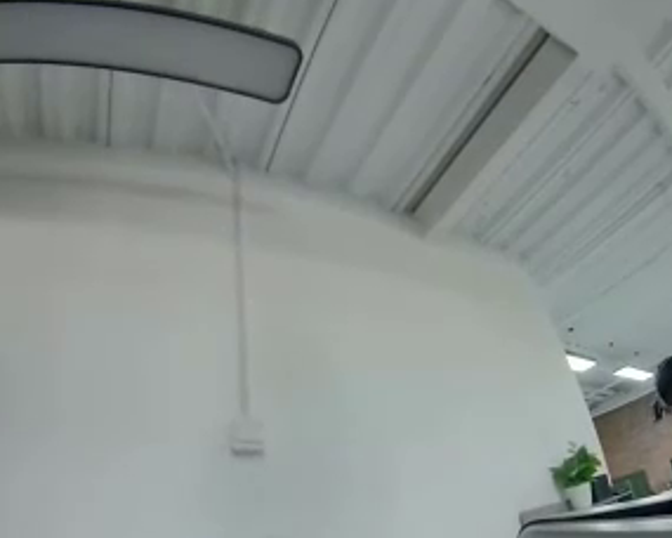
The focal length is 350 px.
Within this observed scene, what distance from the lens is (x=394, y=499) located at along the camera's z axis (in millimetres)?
908

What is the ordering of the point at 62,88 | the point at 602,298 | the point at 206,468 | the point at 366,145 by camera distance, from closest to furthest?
the point at 206,468
the point at 62,88
the point at 366,145
the point at 602,298

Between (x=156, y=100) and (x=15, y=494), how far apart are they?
1.50 meters

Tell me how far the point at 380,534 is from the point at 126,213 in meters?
1.38

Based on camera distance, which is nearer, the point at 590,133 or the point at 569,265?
the point at 590,133

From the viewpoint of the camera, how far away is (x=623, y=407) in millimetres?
5598

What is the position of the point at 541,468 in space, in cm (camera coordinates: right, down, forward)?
(92.8, 80.7, 128.9)

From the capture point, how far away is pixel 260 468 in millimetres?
804

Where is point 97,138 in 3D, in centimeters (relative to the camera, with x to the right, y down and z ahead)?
(-101.8, -63.8, 140.6)

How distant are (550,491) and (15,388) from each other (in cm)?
196.9

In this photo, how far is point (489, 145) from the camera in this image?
1.66 m

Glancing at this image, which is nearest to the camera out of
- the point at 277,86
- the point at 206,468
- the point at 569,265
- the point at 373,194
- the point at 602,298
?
the point at 206,468

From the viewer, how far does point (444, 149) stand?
1.82m

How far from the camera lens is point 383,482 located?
36.58 inches

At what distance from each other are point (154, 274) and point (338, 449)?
31.77 inches

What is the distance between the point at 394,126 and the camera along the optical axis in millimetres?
1695

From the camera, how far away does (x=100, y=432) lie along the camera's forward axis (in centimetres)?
68.3

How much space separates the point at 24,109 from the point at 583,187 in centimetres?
294.3

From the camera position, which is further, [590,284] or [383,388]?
[590,284]

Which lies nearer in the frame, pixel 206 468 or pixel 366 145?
pixel 206 468

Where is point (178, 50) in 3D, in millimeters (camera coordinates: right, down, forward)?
(-426, -652, 947)

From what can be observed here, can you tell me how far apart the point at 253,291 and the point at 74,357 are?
0.61 metres

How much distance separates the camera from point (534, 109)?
1.46 metres
